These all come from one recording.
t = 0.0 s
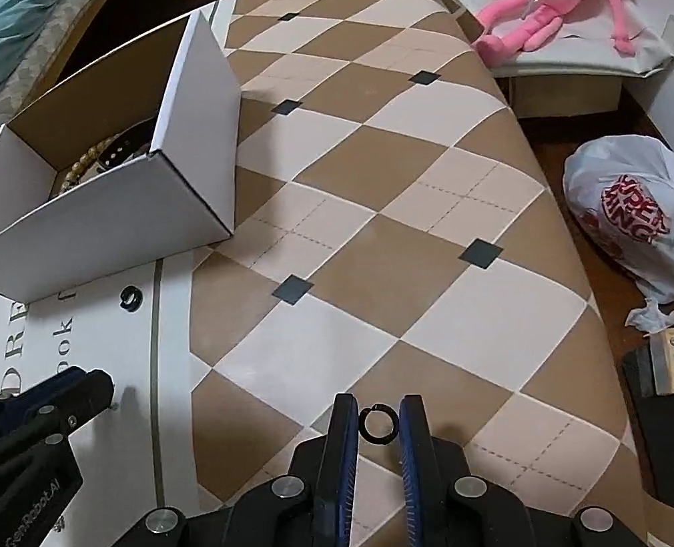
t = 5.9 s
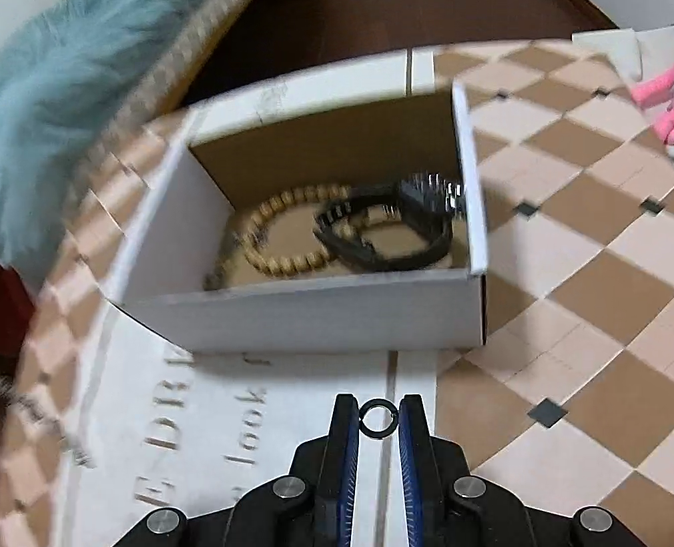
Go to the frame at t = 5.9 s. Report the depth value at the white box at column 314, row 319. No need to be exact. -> The z-distance from the camera to the white box at column 314, row 319 is 18 cm.
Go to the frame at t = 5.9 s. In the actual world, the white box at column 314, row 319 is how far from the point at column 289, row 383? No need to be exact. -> Measured point to point, the white box at column 314, row 319 and the point at column 289, row 383 are 5 cm apart.
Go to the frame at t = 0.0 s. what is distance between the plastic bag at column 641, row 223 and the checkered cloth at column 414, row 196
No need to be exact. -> The real-world distance between the plastic bag at column 641, row 223 and the checkered cloth at column 414, row 196 is approximately 42 cm.
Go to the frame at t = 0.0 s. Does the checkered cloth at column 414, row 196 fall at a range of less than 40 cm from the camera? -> yes
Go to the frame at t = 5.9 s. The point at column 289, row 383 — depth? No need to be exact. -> The z-distance from the camera to the point at column 289, row 383 is 21 cm.
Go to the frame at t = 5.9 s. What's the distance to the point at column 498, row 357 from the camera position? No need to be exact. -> The estimated depth of the point at column 498, row 357 from the camera is 18 cm.
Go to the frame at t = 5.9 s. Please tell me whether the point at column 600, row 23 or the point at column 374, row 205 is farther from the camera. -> Measured from the camera, the farther of the point at column 600, row 23 and the point at column 374, row 205 is the point at column 600, row 23.
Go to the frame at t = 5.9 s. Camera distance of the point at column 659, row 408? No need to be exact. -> Measured from the camera, the point at column 659, row 408 is 14 cm away.
